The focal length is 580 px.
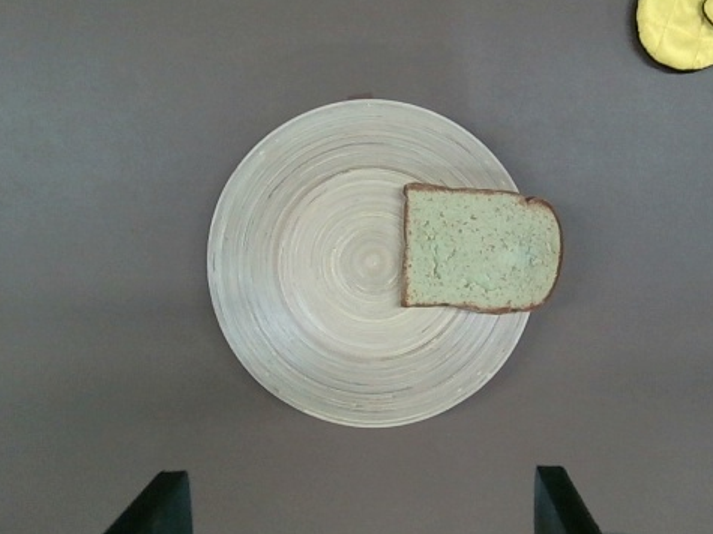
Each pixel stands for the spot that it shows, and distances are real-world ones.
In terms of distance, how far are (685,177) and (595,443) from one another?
0.278m

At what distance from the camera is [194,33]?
55.4 cm

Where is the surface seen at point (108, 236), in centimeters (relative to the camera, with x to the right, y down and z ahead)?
(-23.9, -3.0, 58.2)

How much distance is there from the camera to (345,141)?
0.534 m

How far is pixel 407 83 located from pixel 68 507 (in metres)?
0.546

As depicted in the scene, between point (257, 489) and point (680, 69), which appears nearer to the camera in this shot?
point (680, 69)

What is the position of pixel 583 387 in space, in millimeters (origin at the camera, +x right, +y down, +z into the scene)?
(228, 121, 567)

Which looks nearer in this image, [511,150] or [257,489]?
[511,150]

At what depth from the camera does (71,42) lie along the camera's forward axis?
1.843ft

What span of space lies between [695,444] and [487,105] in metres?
0.401

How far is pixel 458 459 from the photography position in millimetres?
586

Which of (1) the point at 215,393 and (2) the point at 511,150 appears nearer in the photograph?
(2) the point at 511,150

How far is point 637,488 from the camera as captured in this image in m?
0.573

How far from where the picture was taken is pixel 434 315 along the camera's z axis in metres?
0.555

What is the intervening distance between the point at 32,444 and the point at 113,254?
0.213 metres

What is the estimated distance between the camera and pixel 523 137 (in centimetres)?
54.6

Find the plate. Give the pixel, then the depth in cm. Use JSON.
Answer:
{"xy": [321, 269], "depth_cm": 56.6}

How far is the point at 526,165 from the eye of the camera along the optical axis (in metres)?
0.549

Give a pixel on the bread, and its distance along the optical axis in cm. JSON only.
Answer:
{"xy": [479, 249], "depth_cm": 51.3}
